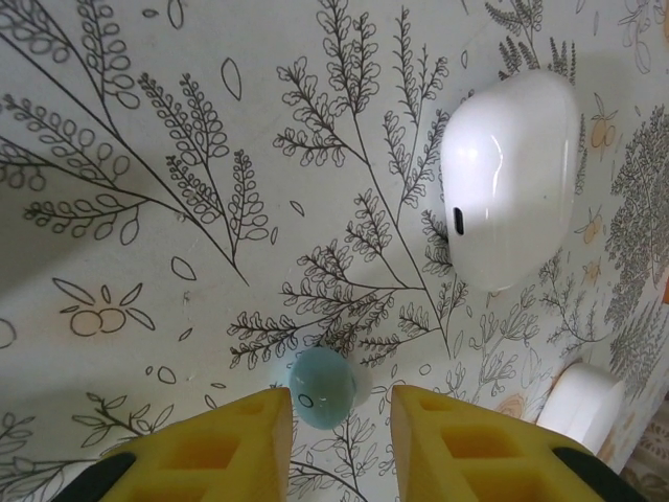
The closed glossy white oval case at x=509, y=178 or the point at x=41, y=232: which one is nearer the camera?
point at x=41, y=232
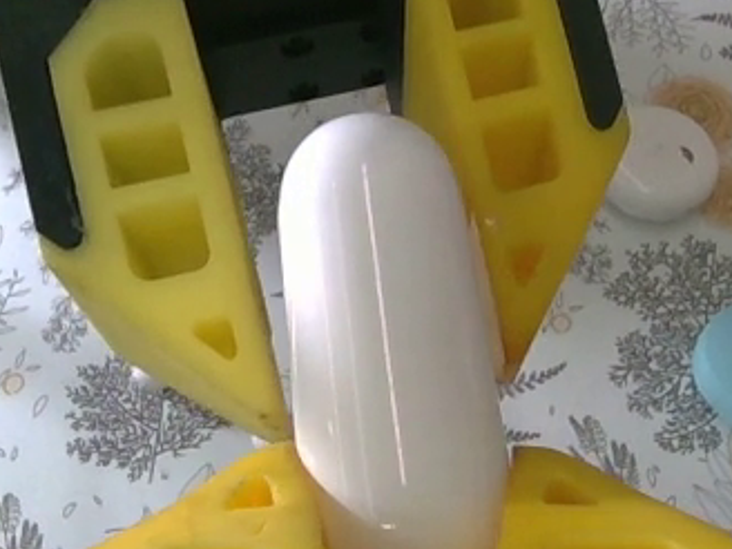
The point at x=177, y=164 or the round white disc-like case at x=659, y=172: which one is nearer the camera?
point at x=177, y=164
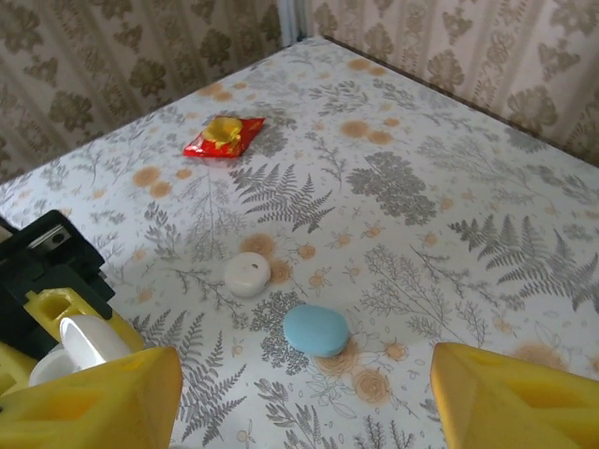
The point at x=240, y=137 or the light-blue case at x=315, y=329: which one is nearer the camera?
light-blue case at x=315, y=329
